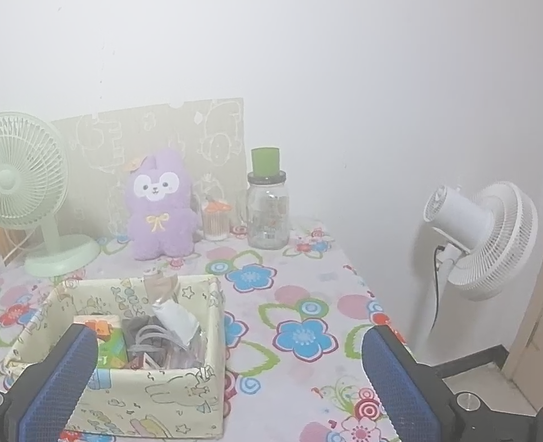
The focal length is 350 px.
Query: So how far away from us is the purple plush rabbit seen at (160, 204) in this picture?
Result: approx. 63.2 centimetres
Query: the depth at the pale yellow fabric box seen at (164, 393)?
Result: approx. 24.5 centimetres
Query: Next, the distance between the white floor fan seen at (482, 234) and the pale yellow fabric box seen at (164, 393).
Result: approx. 72.1 centimetres
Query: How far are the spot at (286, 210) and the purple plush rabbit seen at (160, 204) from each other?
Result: approx. 24.0 centimetres
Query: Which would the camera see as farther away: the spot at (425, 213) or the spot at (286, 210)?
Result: the spot at (425, 213)
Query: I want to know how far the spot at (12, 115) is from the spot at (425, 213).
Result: approx. 86.8 centimetres
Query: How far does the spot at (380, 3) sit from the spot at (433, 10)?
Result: approx. 15.7 centimetres
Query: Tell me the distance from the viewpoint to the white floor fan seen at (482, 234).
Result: approx. 68.0 centimetres
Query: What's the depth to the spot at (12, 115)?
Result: approx. 43.0 centimetres
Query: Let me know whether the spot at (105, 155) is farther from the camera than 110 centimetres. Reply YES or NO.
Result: NO
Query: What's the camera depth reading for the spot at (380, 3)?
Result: approx. 66.7 centimetres
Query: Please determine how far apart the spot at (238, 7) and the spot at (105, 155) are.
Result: approx. 43.5 centimetres
